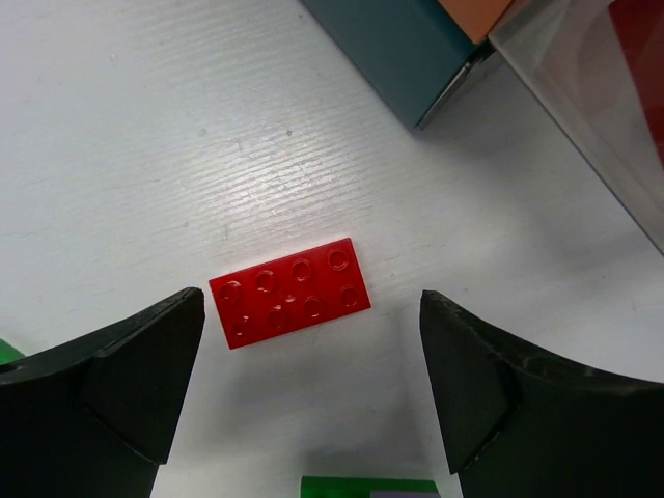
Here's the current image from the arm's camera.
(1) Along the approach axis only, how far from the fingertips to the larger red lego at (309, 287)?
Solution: 0.7 inches.
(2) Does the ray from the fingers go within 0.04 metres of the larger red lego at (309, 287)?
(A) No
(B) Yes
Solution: B
